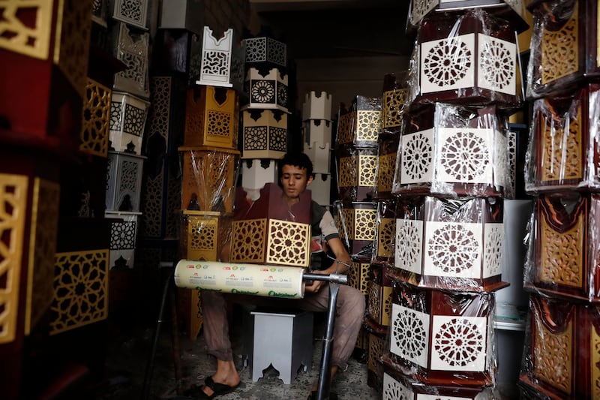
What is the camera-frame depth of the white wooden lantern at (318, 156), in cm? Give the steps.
Edge pixels: (317, 143), (317, 173)
Physical span across the view ~ 28.9 cm
Span in pixels = 173 - 143 = 30 px
Focal length ~ 390 px
Depth = focal length * physical span / span in pixels = 390 * 28.9 / 30 = 375.7 cm
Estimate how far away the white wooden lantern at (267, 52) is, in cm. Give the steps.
Edge pixels: (244, 48), (287, 53)
Physical span across the view ~ 35.6 cm
Span in pixels = sqrt((287 - 244)**2 + (53 - 48)**2) = 43 px
Depth = focal length * physical span / span in pixels = 390 * 35.6 / 43 = 322.9 cm
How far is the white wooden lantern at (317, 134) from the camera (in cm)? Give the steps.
Edge pixels: (302, 134), (331, 134)
Physical span across the view ~ 27.9 cm
Span in pixels = 331 - 302 = 29 px
Depth = focal length * physical span / span in pixels = 390 * 27.9 / 29 = 375.2 cm
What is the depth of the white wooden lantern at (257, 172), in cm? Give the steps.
Edge pixels: (241, 174), (276, 174)
Physical span across the view ~ 29.8 cm
Span in pixels = 276 - 241 = 35 px
Depth = focal length * physical span / span in pixels = 390 * 29.8 / 35 = 332.1 cm
